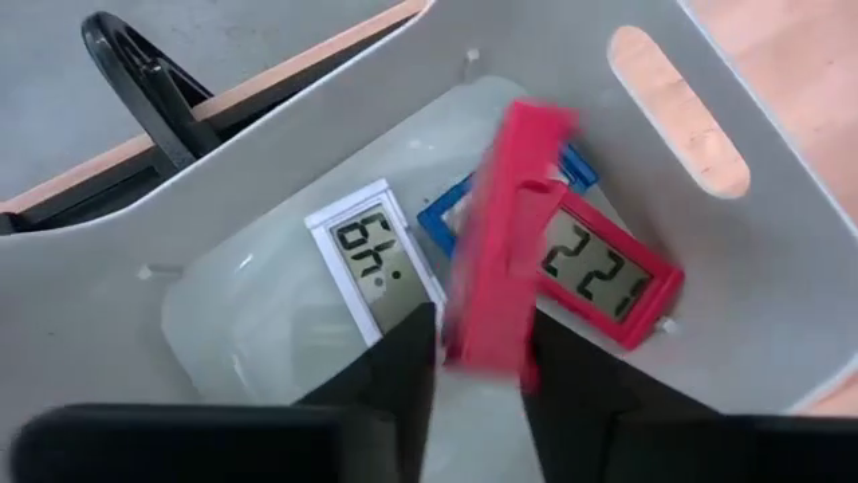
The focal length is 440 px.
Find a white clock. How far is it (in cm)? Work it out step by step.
Pixel: (385, 281)
Edges: (337, 287), (417, 246)
Apparent size = √((417 − 337)² + (287 − 246)²) = 90 px
Physical size ≈ 3.5 cm
Distance = focal length × physical size ÷ apparent size = 440 × 3.5 ÷ 90 = 17.1 cm
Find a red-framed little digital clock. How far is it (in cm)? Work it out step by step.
Pixel: (609, 279)
Edges: (574, 311), (628, 234)
Apparent size = √((628 − 574)² + (311 − 234)²) = 94 px
Physical size ≈ 3.4 cm
Distance = focal length × physical size ÷ apparent size = 440 × 3.4 ÷ 94 = 15.9 cm
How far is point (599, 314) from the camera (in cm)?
15.5
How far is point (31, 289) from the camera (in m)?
0.11
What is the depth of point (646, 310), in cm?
15.5
